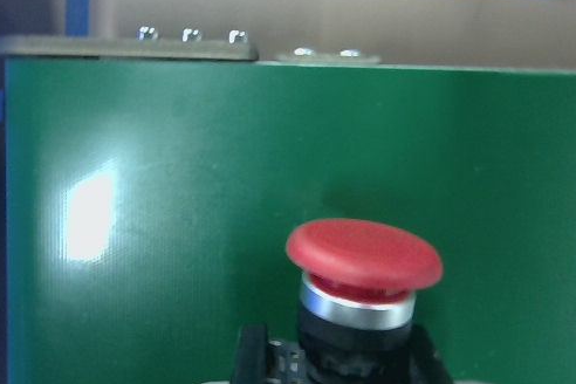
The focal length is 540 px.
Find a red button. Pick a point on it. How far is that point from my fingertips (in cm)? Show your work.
Where the fingertips would meet: pixel (330, 358), depth ≈ 16.0 cm
Red button: pixel (362, 260), depth ≈ 12.9 cm
Forward = object depth − fingertip depth = 12.9 − 16.0 = -3.1 cm
Right of the fingertips ≈ 0.5 cm
Down from the fingertips ≈ -3.4 cm
Total distance = √(forward² + right² + down²) = √((-3.1)² + 0.5² + (-3.4)²) = 4.6 cm
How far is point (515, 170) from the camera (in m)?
0.169
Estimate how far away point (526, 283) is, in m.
0.171
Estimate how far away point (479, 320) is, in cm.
17.1
